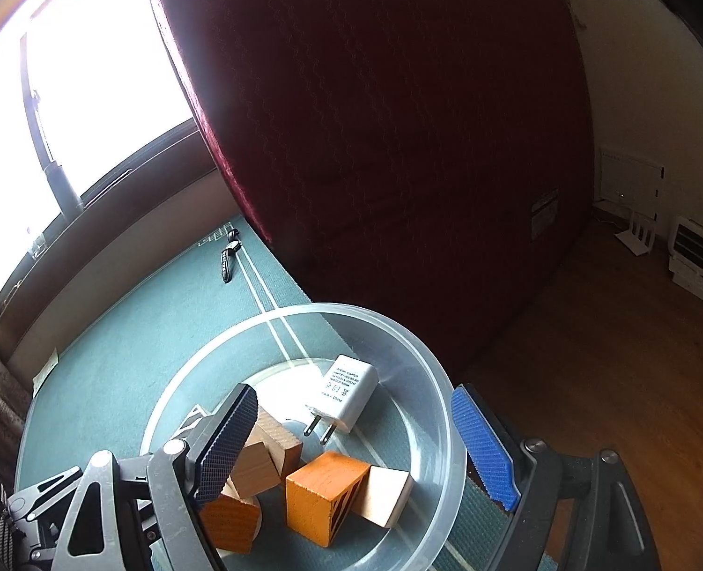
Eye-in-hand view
Out of the surface at (142, 358) and the surface at (433, 331), the one further from the camera is the surface at (433, 331).
The photo places the surface at (163, 145) at a depth of 21.3 inches.
The surface at (448, 524) is at a depth of 3.2 inches.
The z-distance from the camera to the surface at (351, 85) is 15.9 inches.
The camera is separated from the surface at (414, 269) by 24.1 inches.
